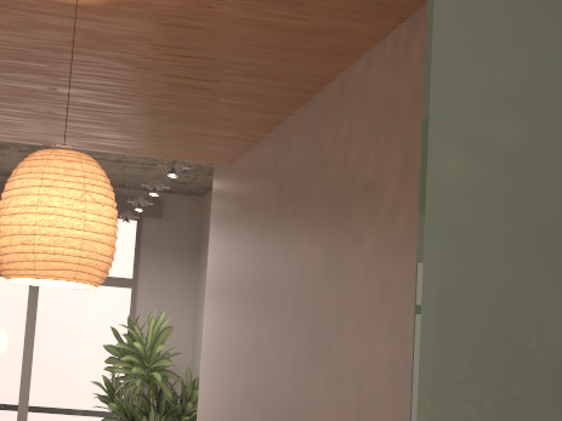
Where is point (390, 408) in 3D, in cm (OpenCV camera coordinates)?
(36, 66, 364)

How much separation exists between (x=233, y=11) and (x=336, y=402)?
1.53 meters

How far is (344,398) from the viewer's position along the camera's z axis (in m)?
4.08

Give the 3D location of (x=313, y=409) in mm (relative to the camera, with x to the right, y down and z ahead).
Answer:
(131, 817, 4423)

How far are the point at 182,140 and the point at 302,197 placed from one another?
121cm

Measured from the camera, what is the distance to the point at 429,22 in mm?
1000

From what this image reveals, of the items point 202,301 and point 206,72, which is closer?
point 206,72

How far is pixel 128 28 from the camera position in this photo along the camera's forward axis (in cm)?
408

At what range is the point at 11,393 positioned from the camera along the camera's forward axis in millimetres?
10129

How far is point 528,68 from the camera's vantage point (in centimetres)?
101

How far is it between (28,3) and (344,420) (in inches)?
76.3

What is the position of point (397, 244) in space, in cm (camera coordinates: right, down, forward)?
(39, 12, 373)

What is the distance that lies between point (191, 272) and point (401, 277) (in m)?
7.26

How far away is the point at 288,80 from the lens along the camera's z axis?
4.67 m

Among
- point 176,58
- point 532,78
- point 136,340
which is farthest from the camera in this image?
point 136,340

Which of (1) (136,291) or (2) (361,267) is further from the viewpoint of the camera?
(1) (136,291)

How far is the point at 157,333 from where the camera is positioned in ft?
29.5

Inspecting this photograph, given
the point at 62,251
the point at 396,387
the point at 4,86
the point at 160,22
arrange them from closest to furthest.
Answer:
the point at 62,251, the point at 396,387, the point at 160,22, the point at 4,86

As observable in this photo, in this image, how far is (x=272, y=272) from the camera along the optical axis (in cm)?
526

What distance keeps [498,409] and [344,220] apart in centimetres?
336

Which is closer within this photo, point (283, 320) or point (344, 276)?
point (344, 276)

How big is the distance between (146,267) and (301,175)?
235 inches

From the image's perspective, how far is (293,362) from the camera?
15.7 ft
